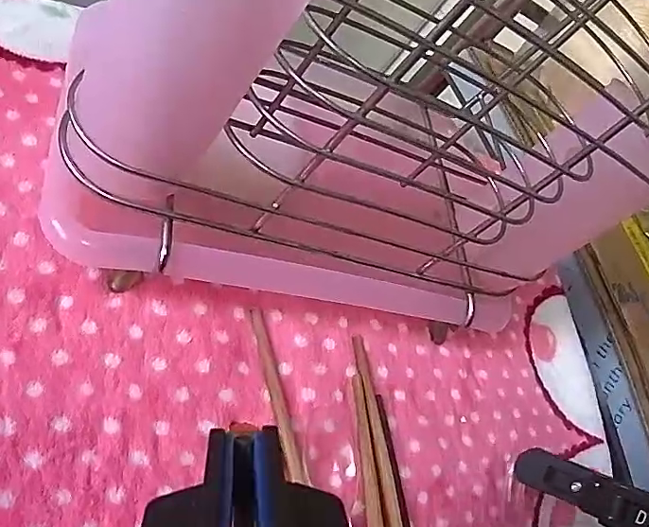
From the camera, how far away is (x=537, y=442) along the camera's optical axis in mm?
345

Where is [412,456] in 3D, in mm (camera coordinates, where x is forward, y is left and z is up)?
(286, -47, -98)

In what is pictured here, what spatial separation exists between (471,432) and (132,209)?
0.725 feet

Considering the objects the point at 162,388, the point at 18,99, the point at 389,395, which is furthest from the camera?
the point at 389,395

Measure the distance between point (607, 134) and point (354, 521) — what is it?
19.8 centimetres

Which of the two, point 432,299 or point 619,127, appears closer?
point 619,127

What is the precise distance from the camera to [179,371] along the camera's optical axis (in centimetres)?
23.9

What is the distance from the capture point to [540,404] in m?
0.368

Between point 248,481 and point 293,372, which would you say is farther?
point 293,372

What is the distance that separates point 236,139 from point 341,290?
0.283ft

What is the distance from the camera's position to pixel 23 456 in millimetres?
183

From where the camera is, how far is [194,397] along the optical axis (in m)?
0.237

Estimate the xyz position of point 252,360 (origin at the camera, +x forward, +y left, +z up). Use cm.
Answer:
(26.3, 3.3, -4.4)

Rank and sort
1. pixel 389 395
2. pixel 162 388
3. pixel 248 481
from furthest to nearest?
pixel 389 395
pixel 162 388
pixel 248 481

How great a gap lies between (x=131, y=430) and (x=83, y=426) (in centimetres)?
1.9

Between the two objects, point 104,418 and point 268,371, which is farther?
point 268,371

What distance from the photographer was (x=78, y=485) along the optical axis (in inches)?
7.46

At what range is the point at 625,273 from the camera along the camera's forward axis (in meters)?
0.500

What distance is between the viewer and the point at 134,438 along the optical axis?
21.3 cm

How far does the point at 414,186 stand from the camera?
33.5 centimetres

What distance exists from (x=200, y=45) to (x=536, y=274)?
22.9 cm

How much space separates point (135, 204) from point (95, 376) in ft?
0.230

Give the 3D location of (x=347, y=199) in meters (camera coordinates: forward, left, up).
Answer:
(0.288, -0.012, 0.032)
